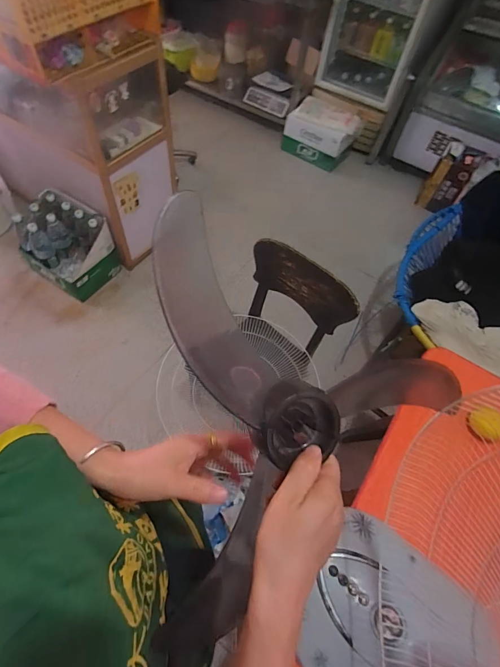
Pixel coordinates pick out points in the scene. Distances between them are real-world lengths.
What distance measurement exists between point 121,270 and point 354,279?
111.4 cm

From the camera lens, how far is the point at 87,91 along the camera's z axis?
991 mm

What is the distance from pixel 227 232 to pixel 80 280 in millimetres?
1005

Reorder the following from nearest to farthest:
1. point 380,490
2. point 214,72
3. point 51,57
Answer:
point 380,490 → point 51,57 → point 214,72

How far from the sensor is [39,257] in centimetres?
145.2

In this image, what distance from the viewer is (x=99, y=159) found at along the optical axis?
122.2 cm

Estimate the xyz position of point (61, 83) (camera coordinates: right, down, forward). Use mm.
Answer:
(-566, -753, 970)

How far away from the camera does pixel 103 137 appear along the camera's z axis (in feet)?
3.98

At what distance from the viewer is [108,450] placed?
13.89 inches

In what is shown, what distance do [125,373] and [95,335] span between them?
0.21 metres

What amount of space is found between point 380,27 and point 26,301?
2.25 m

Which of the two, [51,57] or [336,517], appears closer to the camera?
[336,517]

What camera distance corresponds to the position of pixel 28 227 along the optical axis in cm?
134.6

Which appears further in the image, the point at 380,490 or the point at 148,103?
the point at 148,103

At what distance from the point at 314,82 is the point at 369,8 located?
0.41m

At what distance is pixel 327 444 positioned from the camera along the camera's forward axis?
0.33 metres

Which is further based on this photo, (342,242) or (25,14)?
(342,242)

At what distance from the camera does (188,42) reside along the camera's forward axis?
2.15 m

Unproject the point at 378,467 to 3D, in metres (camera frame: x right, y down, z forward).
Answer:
(0.241, 0.248, 0.705)

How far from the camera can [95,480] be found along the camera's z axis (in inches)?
13.01

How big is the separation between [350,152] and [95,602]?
2.38 m

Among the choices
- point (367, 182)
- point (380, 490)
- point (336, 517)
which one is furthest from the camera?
point (367, 182)

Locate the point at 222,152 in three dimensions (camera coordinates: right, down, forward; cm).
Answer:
(-18.8, -117.7, 217.6)
